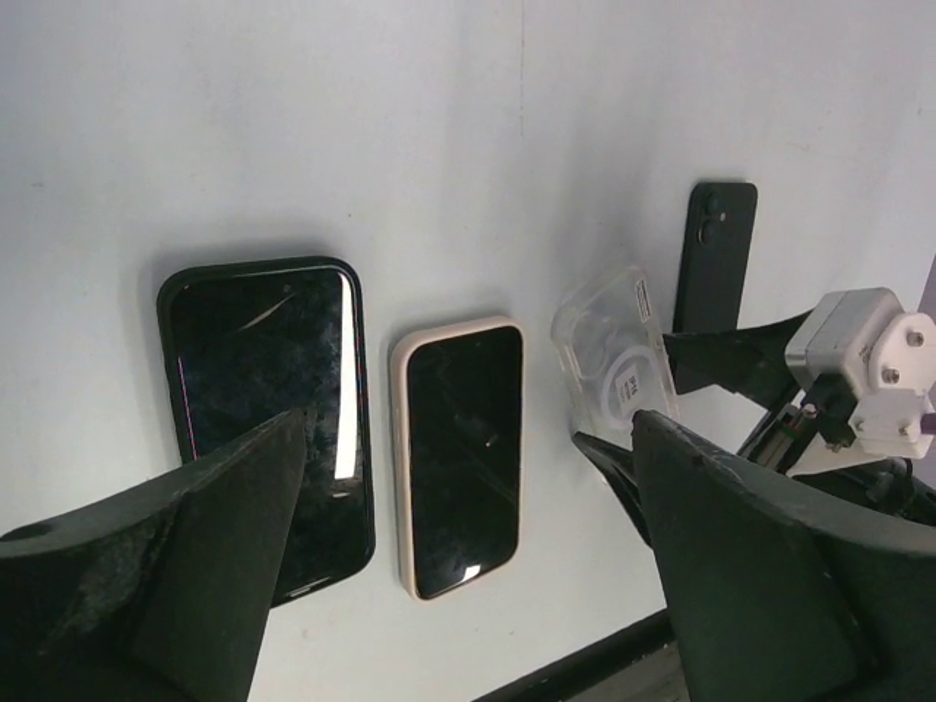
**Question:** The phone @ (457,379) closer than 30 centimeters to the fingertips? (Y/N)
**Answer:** Y

